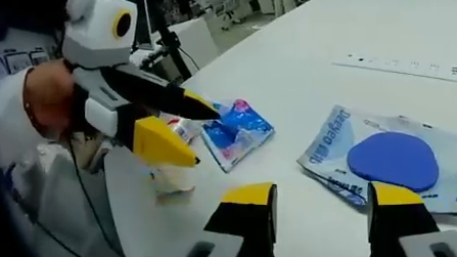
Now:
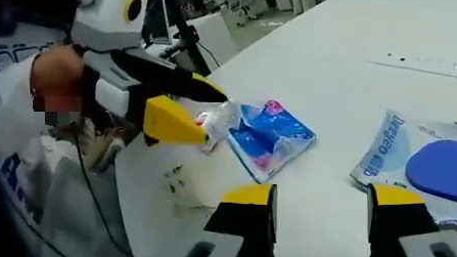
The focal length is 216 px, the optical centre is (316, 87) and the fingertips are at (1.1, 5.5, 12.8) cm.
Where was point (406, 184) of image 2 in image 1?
[346, 171]
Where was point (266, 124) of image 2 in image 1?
[234, 121]
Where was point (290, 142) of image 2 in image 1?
[251, 134]
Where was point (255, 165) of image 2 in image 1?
[222, 155]
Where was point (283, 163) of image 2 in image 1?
[244, 153]
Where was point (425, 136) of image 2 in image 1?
[369, 128]
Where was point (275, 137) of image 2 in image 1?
[237, 130]
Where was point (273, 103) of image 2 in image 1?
[241, 102]
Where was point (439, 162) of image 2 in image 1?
[380, 152]
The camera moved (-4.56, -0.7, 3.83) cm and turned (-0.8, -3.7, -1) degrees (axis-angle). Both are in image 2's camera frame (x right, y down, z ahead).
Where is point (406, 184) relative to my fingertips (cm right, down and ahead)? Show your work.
Match in image 1: (346, 171)
Lens distortion: too large to triangulate
Depth by eye ≈ 19.5 cm
Right of the camera ≈ 9.4 cm
Down from the camera ≈ 10.1 cm
From the fingertips = (right, down, depth) − fingertips = (9.4, 10.1, 19.5) − (1.1, 5.5, 12.8) = (8.3, 4.6, 6.7) cm
Would closing now pinch that exact spot? no
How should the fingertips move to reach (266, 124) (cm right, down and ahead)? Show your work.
Match in image 1: (234, 121)
Lens distortion: too large to triangulate
Depth by eye ≈ 33.7 cm
Right of the camera ≈ -8.1 cm
Down from the camera ≈ 5.9 cm
From the fingertips = (right, down, depth) − fingertips = (-8.1, 5.9, 33.7) − (1.1, 5.5, 12.8) = (-9.2, 0.4, 20.9) cm
Would closing now pinch that exact spot? no
